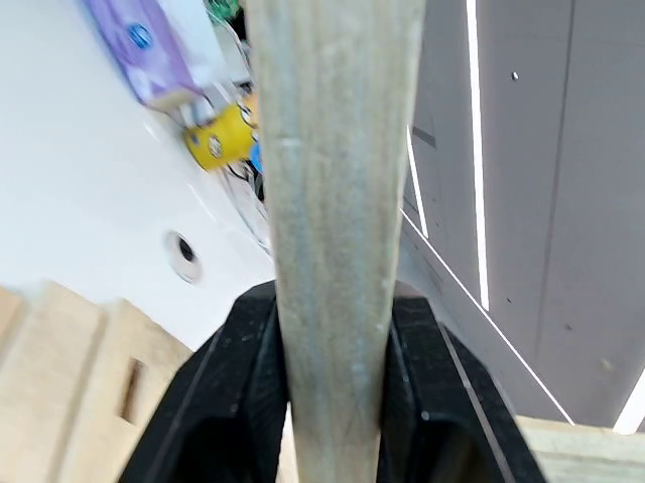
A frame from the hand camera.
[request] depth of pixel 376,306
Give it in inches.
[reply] 2.3 inches
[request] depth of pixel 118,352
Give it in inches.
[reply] 7.1 inches
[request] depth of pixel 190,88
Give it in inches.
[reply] 16.0 inches
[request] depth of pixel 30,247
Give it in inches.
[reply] 7.0 inches
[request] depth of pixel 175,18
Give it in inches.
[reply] 15.5 inches
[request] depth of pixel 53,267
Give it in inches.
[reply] 7.4 inches
